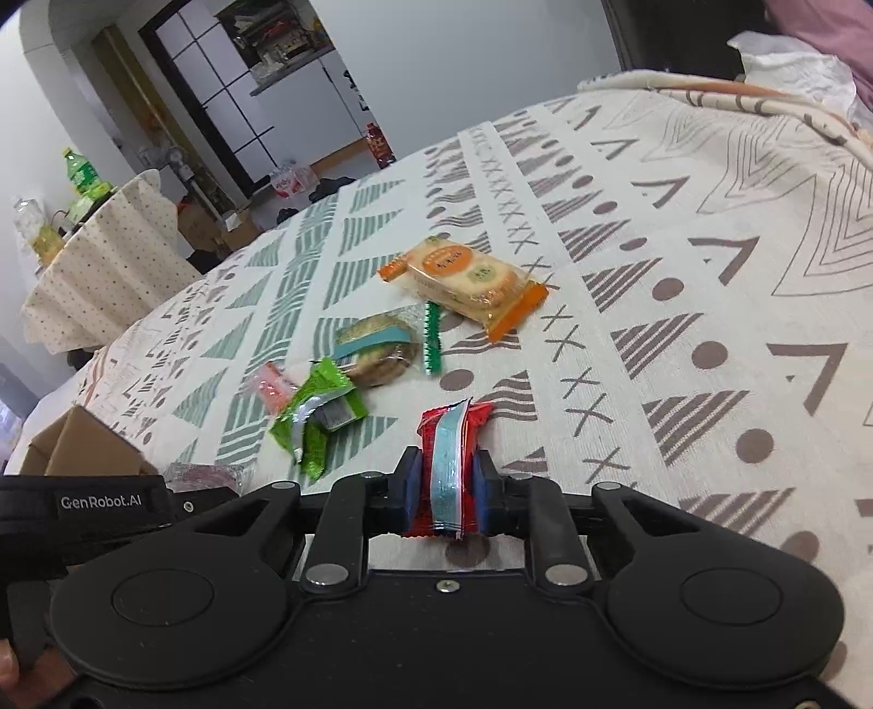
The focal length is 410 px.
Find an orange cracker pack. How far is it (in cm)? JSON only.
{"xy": [480, 286], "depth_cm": 21.5}
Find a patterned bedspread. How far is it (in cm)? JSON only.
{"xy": [695, 358], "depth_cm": 15.2}
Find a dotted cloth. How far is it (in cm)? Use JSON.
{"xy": [119, 266], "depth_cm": 68.3}
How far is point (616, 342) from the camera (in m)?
0.18
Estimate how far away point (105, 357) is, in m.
0.59
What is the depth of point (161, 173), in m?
2.13
